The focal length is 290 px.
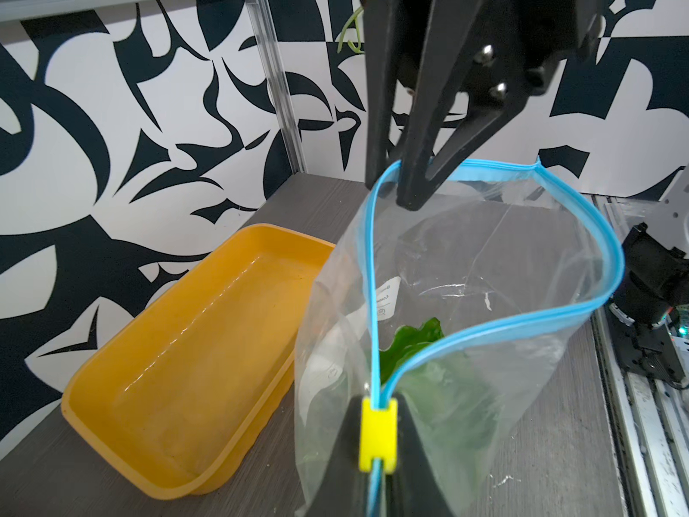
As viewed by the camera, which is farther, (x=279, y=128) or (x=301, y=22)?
(x=279, y=128)

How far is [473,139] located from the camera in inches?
5.18

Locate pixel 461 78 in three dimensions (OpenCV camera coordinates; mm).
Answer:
(46, -65, 106)

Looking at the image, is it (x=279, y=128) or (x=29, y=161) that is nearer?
(x=29, y=161)

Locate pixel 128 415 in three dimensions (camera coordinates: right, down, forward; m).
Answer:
(-0.278, 0.191, 0.413)

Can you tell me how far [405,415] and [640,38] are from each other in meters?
0.70

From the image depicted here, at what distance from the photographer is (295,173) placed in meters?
0.84

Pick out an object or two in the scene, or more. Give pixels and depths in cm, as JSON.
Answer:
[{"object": "yellow slider", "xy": [378, 440], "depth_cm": 7.0}]

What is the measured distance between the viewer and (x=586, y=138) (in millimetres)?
541

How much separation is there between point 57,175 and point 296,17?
522mm

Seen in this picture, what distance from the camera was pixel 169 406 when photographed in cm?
41.6

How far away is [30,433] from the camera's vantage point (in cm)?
43.3

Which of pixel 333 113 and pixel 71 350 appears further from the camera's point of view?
pixel 333 113

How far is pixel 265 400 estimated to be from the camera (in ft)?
1.13

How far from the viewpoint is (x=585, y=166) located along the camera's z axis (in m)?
0.57

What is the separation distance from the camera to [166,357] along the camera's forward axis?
1.533 feet

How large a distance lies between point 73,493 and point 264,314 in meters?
0.27

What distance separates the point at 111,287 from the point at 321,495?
1.888 ft
